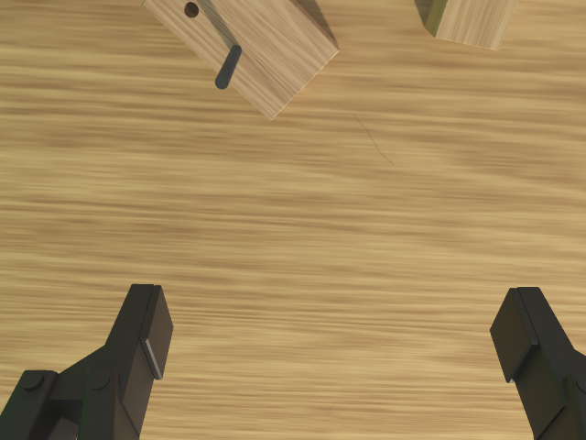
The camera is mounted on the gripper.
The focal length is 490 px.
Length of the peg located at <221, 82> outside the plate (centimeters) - 5.1cm
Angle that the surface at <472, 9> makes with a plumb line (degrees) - 90°
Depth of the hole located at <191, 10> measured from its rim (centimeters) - 1.0cm
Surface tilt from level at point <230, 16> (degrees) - 0°
